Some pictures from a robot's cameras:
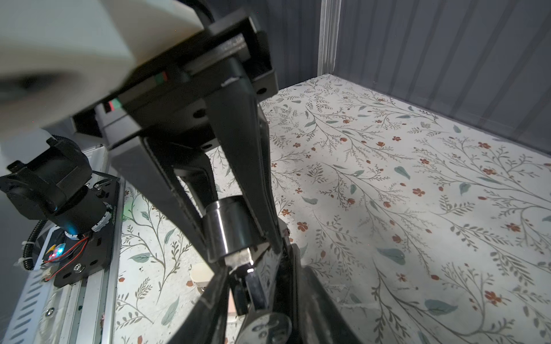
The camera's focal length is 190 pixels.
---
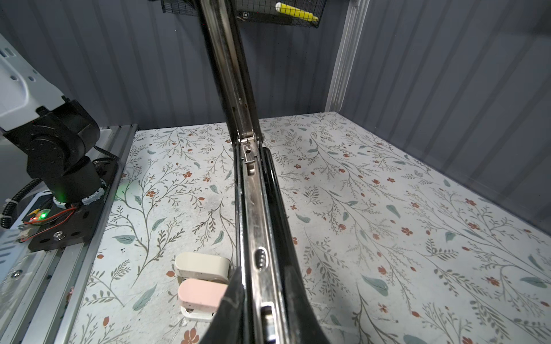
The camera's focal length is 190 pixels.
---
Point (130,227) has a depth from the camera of 30.5 centimetres.
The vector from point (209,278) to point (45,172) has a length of 26.8 centimetres.
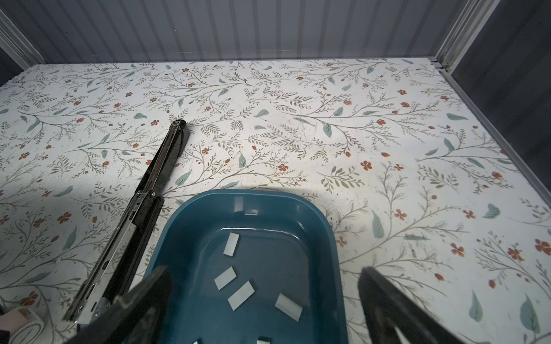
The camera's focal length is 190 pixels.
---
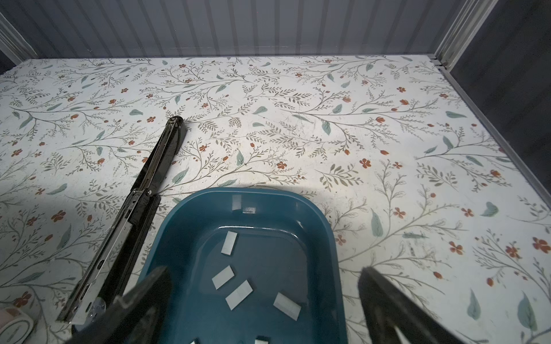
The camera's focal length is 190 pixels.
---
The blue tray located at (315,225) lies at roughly 19.4 centimetres from the camera.
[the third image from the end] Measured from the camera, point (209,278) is 22.7 centimetres away.
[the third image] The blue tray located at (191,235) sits 22.2 centimetres from the camera.
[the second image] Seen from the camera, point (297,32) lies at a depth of 63.1 centimetres.
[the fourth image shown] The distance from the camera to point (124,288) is 21.7 centimetres.
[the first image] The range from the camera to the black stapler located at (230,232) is 8.7 centimetres.
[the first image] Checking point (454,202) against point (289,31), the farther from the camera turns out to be point (289,31).
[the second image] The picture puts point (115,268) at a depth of 25.5 centimetres.
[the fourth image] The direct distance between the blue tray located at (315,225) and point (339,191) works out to 9.8 centimetres.
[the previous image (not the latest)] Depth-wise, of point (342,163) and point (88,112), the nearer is point (342,163).
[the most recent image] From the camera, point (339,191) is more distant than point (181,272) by 6.5 centimetres.
